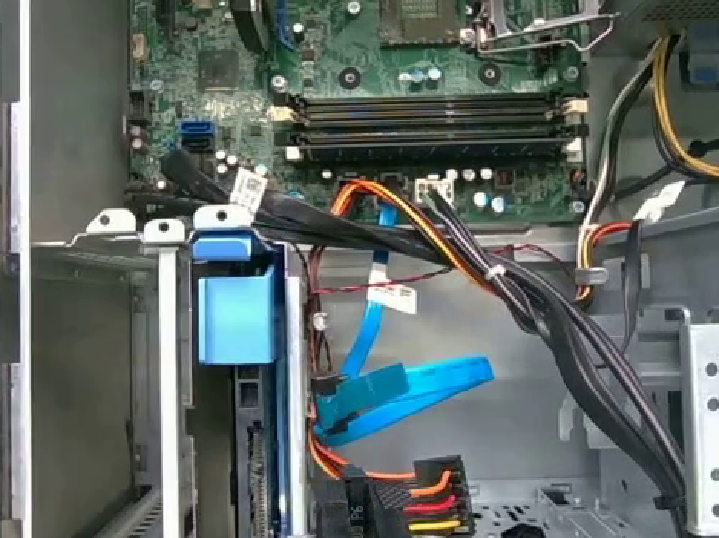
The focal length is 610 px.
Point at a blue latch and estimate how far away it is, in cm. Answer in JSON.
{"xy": [370, 402], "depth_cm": 22.8}
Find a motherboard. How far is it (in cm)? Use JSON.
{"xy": [321, 45], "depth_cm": 32.8}
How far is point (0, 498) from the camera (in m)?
0.171
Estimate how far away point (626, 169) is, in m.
0.329
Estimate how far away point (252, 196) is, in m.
0.256
